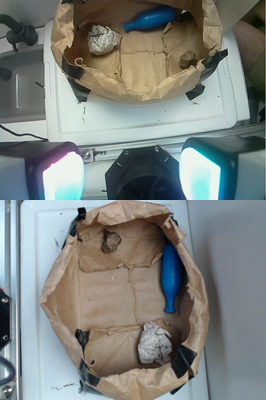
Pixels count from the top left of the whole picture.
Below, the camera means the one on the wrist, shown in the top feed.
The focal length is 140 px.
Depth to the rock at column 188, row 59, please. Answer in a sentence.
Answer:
The rock at column 188, row 59 is at a depth of 26.9 cm.
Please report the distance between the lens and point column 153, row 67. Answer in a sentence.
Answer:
The z-distance from the camera to point column 153, row 67 is 30.2 cm.
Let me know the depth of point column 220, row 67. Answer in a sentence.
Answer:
The range from the camera to point column 220, row 67 is 29.8 cm.
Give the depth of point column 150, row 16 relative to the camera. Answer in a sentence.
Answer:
From the look of it, point column 150, row 16 is 28.0 cm from the camera.
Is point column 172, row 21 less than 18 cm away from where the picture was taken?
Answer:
No.
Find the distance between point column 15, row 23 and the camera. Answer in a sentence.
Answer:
Point column 15, row 23 appears at a camera distance of 27.0 cm.
